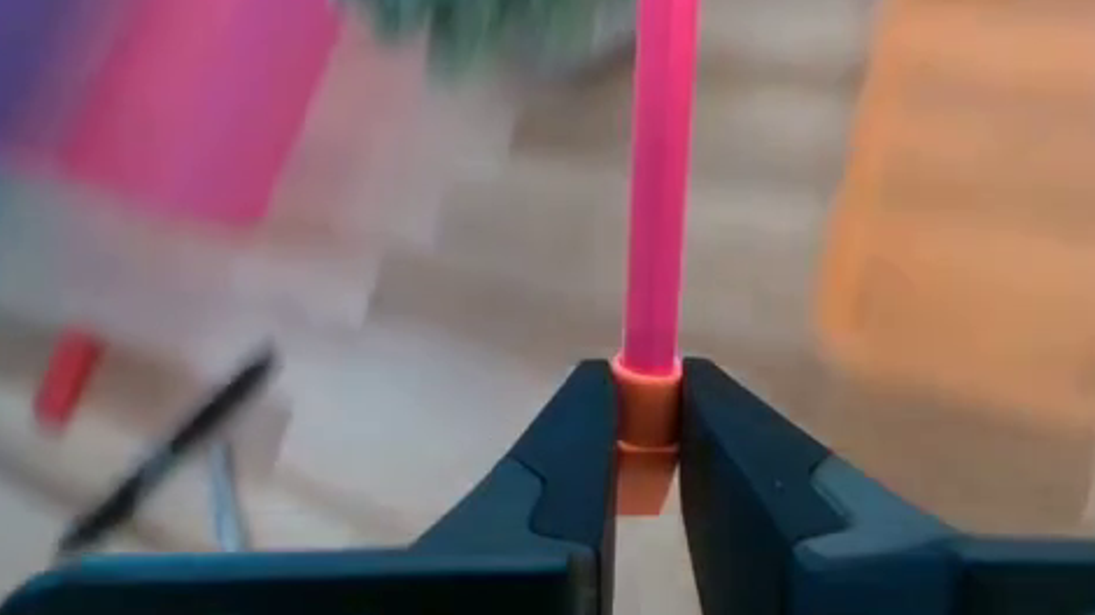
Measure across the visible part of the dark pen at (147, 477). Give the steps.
Actual size ~ 14.3 cm
Edges: (62, 555), (275, 360)
Size in the image = sqrt((275 - 62)**2 + (555 - 360)**2) = 289 px
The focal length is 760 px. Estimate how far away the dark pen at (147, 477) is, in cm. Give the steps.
Depth = focal length * actual size / size in the image = 760 * 14.3 / 289 = 37.6 cm
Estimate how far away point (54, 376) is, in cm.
39.8
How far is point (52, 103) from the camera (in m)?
0.445
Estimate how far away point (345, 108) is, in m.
0.389
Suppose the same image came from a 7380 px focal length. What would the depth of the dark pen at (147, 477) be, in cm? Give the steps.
Depth = focal length * actual size / size in the image = 7380 * 14.3 / 289 = 365.2 cm
